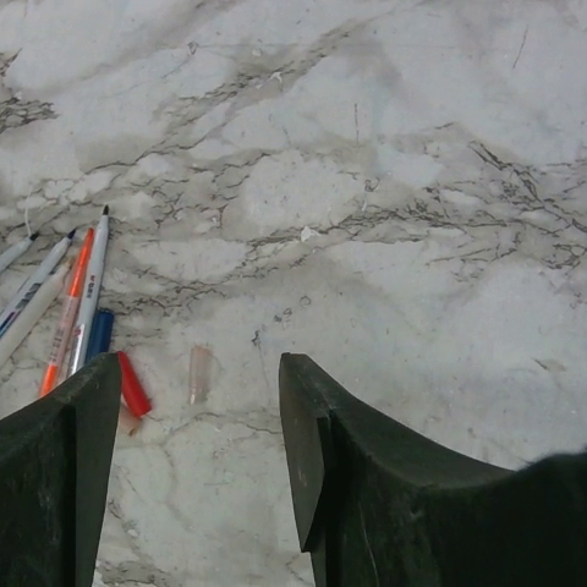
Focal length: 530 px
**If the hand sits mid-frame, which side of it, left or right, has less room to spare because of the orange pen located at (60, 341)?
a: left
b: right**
a

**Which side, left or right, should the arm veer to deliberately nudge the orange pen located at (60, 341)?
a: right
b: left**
b

